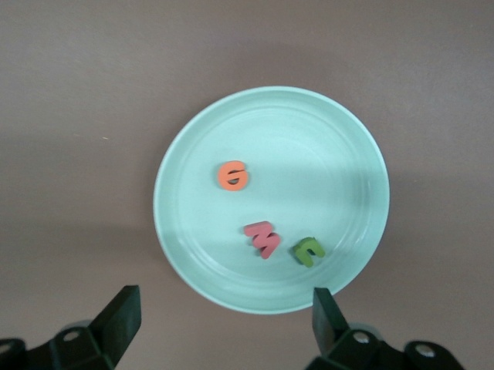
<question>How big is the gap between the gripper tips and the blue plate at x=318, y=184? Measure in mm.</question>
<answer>142 mm</answer>
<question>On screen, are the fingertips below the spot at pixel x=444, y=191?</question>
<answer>yes</answer>
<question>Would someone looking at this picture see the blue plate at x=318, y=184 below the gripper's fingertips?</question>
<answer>no</answer>
